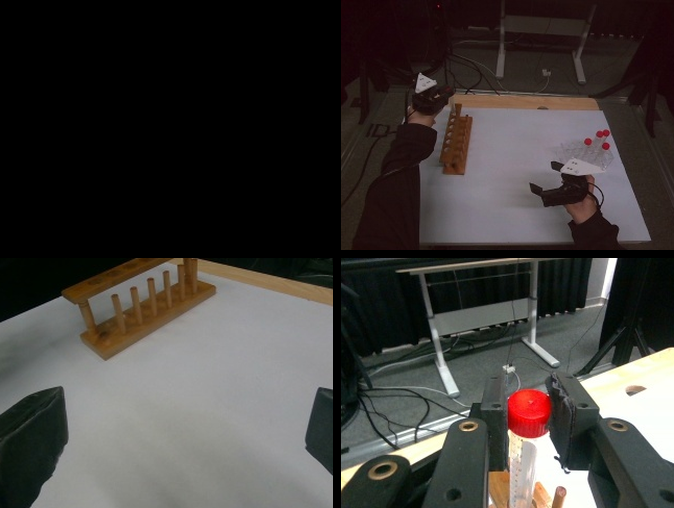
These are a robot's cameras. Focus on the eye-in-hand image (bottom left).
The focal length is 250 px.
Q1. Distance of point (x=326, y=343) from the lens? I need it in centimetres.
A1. Maybe 31.8 cm.

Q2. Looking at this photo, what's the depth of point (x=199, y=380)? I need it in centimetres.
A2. Depth: 29.7 cm.

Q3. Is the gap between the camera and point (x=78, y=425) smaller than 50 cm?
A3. Yes.

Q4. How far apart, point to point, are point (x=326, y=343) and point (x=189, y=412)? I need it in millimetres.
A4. About 206 mm.

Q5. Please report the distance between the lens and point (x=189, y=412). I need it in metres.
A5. It's 0.265 m away.

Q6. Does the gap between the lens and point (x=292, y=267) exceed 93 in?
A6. No.

